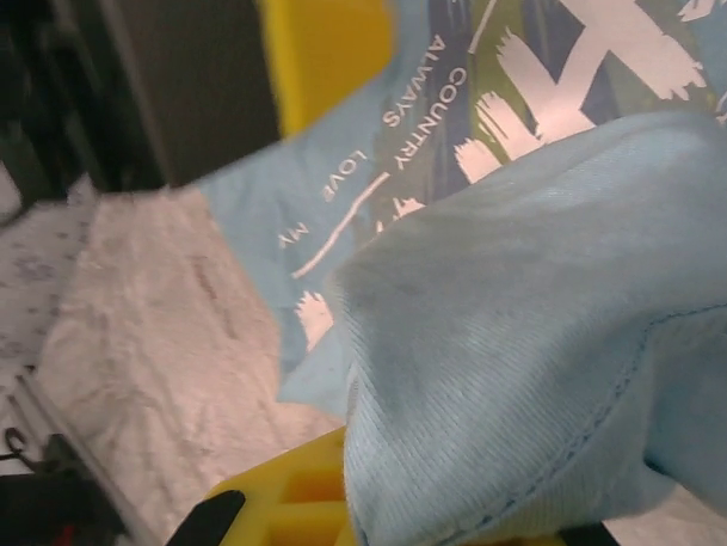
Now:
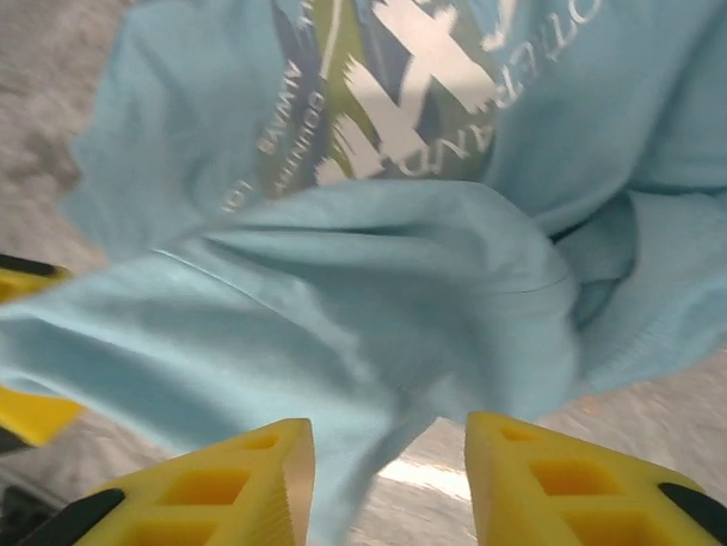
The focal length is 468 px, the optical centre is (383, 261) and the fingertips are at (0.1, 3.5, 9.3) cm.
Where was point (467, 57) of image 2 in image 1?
[658, 30]
